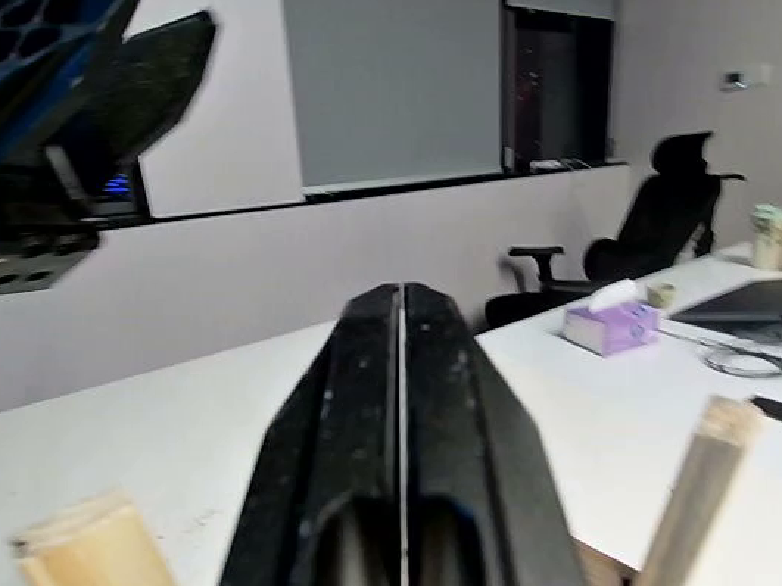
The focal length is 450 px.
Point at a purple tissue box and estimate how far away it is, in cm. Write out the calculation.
Position in the image: (626, 326)
Edge pixels: (608, 308), (613, 352)
Apparent span = √((613 − 608)² + (352 − 308)²) = 44 px
Real span ≈ 6.9 cm
Distance = focal length × real span ÷ apparent span = 450 × 6.9 ÷ 44 = 70.6 cm
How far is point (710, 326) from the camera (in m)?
0.780
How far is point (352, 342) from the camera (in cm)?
7.3
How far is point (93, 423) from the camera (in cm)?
63.0
